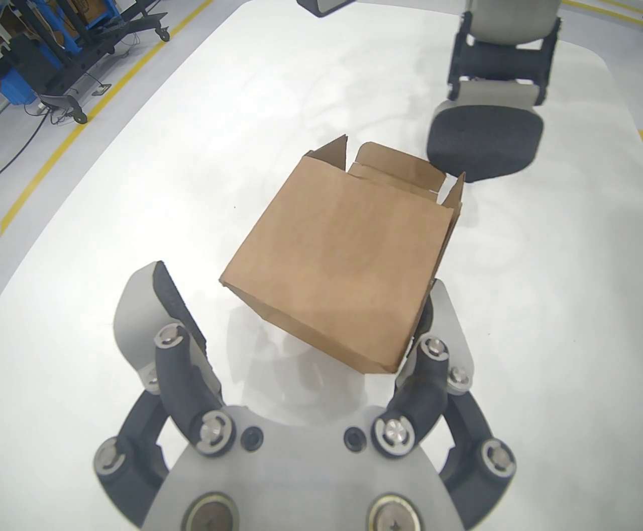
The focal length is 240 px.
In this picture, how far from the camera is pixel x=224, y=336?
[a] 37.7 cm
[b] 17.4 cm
[b]
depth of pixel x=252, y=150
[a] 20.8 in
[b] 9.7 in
[b]
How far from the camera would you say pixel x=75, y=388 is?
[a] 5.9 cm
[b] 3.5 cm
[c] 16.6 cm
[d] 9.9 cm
[c]
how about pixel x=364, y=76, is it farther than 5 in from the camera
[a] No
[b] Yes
[b]
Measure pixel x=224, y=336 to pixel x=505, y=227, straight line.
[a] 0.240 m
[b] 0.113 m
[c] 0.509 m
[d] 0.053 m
[a]
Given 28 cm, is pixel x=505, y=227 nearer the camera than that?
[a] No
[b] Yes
[b]
